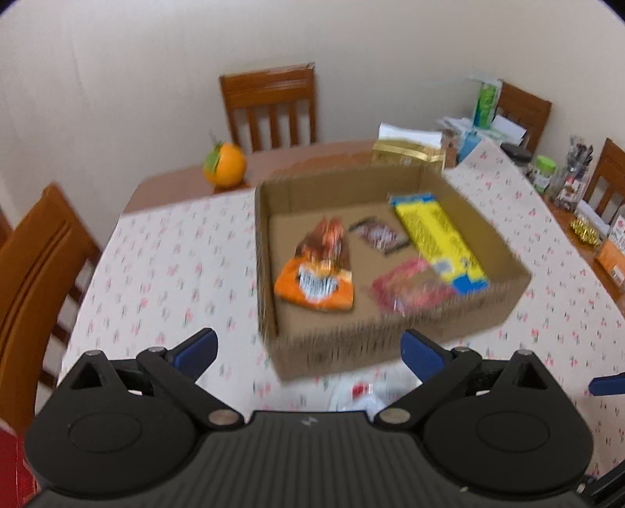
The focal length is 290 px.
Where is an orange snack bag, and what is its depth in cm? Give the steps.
Position in the image: (315, 279)
Edges: (286, 264), (349, 264)
Span in the image = 349 - 286 = 63 px
Real span ~ 6.8 cm
Depth = focal length * real span / span in the image = 290 * 6.8 / 63 = 31.3 cm
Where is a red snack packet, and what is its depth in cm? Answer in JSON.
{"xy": [411, 288], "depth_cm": 26.5}
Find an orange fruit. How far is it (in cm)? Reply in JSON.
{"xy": [224, 165], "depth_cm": 46.1}
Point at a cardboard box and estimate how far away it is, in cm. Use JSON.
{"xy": [307, 342], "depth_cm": 19.4}
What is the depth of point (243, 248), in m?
0.38
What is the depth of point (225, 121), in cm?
109.6
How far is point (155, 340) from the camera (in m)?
0.28
